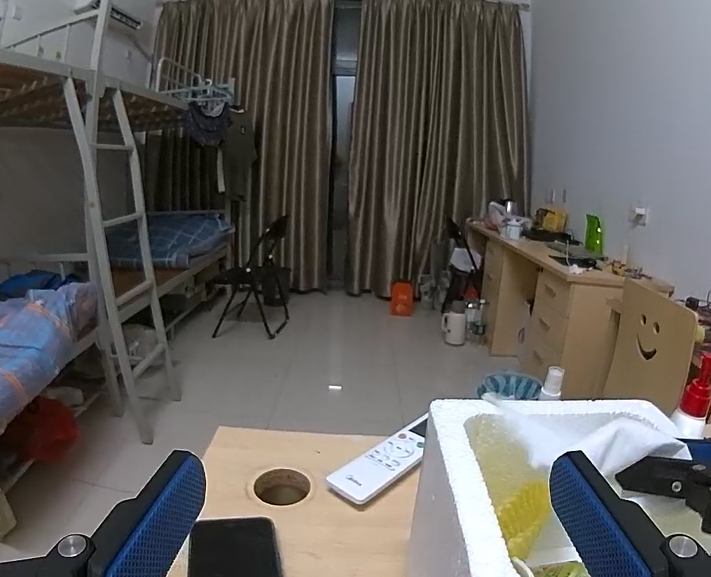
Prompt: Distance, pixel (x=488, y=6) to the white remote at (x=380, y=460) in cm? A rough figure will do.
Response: 392 cm

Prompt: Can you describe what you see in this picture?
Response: I see a dormitory-style room with metal bunk beds on the left, long closed curtains at the back, wooden desks along the right wall, and a light wooden surface in front of me holding various items.

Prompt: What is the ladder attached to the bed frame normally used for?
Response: It is used for climbing up to and down from the top bunk.

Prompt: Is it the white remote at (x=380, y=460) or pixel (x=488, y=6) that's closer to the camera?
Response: the white remote at (x=380, y=460)

